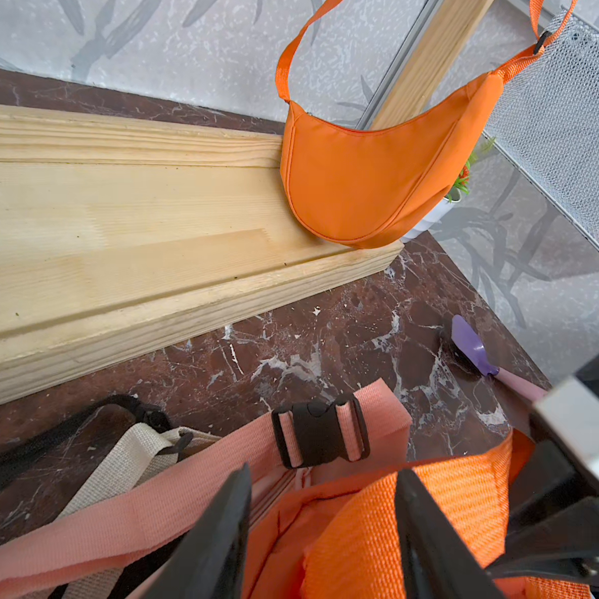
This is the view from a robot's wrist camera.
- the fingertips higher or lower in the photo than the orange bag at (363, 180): lower
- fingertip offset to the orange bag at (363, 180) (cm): 5.2 to the right, 1.4 up, 38.3 forward
